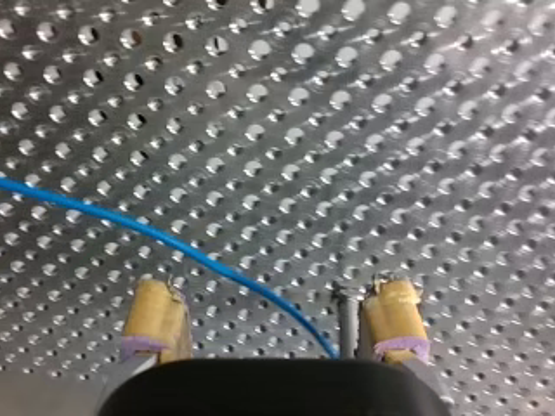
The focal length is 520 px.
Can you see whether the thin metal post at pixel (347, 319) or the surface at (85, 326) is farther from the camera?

The surface at (85, 326)

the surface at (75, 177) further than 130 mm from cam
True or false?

True

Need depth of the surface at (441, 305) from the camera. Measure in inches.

12.0 in

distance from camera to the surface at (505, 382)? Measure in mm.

330 mm

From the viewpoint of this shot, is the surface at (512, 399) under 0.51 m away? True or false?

True

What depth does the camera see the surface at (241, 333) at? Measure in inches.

12.8 in

